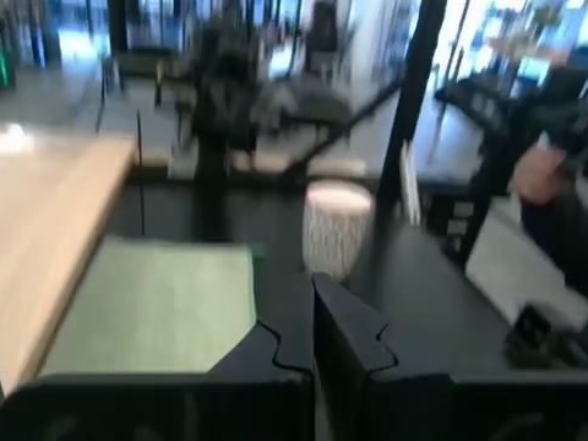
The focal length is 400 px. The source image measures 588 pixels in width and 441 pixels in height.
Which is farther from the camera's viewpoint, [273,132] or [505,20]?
[505,20]

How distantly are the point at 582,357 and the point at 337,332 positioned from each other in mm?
451

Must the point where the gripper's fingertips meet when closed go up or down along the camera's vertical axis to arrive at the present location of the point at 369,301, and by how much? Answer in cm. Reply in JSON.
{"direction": "down", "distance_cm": 8.1}

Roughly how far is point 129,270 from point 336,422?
0.449 m

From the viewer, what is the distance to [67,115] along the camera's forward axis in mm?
3495

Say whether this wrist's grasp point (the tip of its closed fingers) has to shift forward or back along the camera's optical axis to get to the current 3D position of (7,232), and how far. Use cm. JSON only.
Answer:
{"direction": "forward", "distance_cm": 15.7}

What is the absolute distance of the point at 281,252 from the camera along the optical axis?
567mm

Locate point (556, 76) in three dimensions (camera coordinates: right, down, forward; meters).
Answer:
(0.468, -0.257, 0.727)

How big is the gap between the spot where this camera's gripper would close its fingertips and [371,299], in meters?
0.409

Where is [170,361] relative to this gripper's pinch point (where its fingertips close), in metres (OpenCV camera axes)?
(-0.120, 0.112, 0.253)

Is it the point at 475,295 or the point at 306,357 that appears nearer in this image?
the point at 306,357

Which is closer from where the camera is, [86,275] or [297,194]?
[86,275]

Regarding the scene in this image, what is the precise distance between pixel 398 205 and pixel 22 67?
481.0 centimetres

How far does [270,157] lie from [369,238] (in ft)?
1.063

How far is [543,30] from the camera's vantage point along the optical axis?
2.882 meters

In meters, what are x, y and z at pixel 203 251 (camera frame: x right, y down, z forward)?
(-0.123, 0.043, 0.535)

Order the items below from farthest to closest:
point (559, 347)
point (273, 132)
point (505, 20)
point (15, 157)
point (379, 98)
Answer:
point (505, 20) > point (379, 98) > point (273, 132) > point (559, 347) > point (15, 157)

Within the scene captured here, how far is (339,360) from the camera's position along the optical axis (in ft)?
0.248

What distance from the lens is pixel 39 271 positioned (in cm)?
23.6

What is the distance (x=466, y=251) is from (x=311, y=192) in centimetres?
56.6

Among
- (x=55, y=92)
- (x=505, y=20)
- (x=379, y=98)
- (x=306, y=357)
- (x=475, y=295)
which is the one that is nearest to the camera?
(x=306, y=357)

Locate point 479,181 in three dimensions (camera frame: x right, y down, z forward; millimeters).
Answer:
(402, -84, 880)

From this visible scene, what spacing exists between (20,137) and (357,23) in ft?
11.808

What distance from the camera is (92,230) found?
0.962ft

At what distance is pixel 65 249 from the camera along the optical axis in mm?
260

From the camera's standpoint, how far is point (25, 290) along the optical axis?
219 mm

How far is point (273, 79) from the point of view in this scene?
1.863 ft
